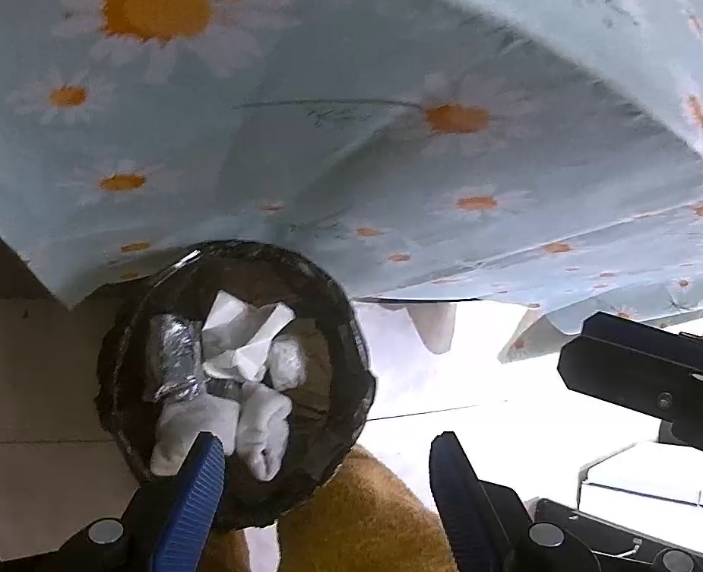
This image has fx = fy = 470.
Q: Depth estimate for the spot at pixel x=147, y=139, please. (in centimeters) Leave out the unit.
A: 16.1
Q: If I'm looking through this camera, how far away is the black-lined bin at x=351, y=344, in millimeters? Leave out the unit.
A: 443
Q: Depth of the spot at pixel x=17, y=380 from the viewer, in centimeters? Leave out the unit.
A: 69.3
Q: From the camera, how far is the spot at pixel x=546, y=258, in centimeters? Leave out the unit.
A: 38.3
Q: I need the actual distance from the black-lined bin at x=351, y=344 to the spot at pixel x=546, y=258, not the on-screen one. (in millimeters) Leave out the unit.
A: 196
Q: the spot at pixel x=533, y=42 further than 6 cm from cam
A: yes
